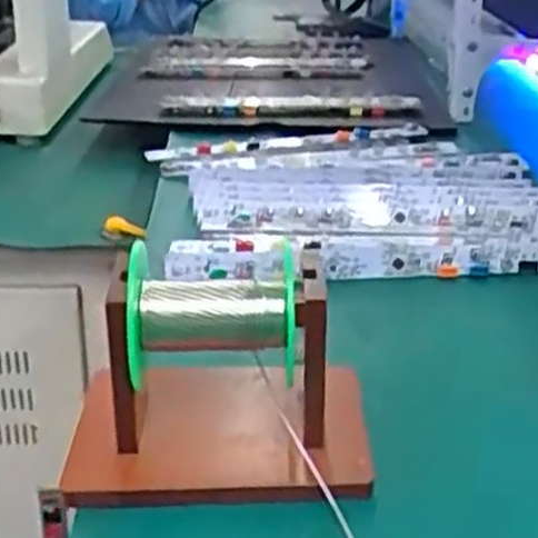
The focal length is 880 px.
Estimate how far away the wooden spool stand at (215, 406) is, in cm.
41.6
